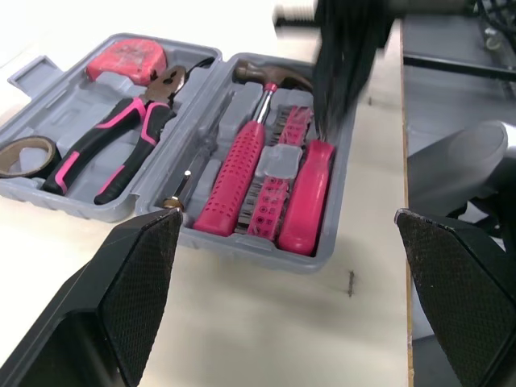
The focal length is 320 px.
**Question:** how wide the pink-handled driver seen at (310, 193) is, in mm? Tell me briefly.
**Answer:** The pink-handled driver seen at (310, 193) is roughly 22 mm across.

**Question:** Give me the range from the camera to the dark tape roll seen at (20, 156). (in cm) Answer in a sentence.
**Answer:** The range from the camera to the dark tape roll seen at (20, 156) is 22.2 cm.

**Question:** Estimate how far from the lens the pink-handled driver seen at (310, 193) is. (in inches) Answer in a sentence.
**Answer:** The distance from the camera to the pink-handled driver seen at (310, 193) is 8.0 in.

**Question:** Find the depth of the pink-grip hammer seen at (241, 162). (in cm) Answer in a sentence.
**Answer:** In this image, the depth of the pink-grip hammer seen at (241, 162) is roughly 21.7 cm.

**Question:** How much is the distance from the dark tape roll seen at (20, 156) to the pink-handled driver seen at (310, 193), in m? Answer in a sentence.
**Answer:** The real-world distance between the dark tape roll seen at (20, 156) and the pink-handled driver seen at (310, 193) is approximately 0.205 m.

